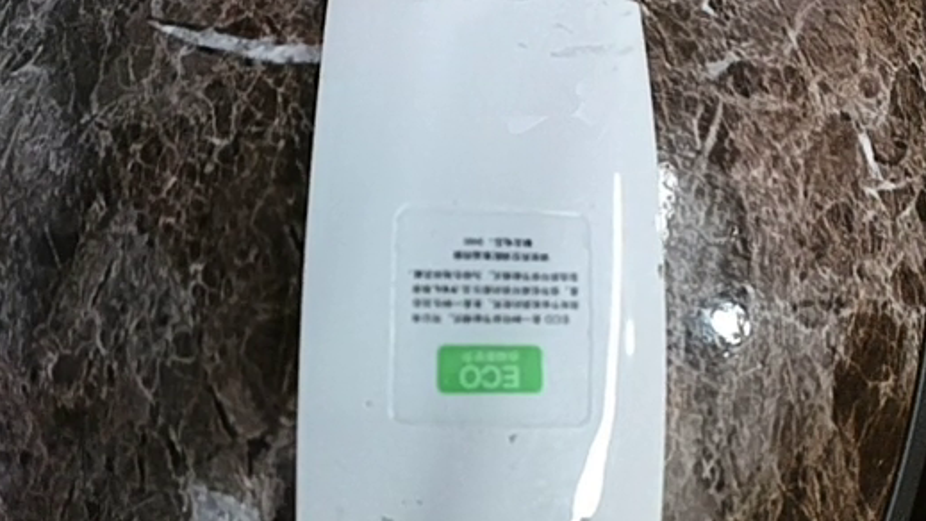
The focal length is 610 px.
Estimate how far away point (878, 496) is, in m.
0.105
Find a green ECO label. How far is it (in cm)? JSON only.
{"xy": [491, 370], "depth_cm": 8.5}
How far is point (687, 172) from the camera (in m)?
0.109
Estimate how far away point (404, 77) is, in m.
0.089
